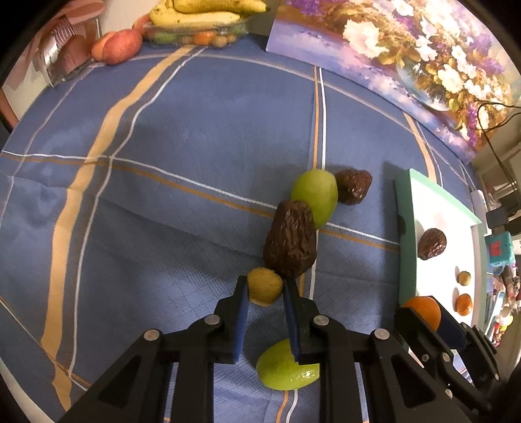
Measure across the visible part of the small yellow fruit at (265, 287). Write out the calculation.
True size ≈ 2.5 cm
Endpoints: (265, 267), (265, 306)
Size in the image = 306 - 267 = 39 px
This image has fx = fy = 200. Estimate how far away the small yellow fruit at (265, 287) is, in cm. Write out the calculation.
Distance from the camera = focal length * true size / size in the image = 200 * 2.5 / 39 = 12.8 cm
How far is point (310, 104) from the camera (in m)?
0.210
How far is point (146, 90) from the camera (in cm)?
17.2
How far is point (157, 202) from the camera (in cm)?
14.4
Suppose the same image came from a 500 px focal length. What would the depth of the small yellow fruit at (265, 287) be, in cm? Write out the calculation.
Distance from the camera = focal length * true size / size in the image = 500 * 2.5 / 39 = 32.1 cm
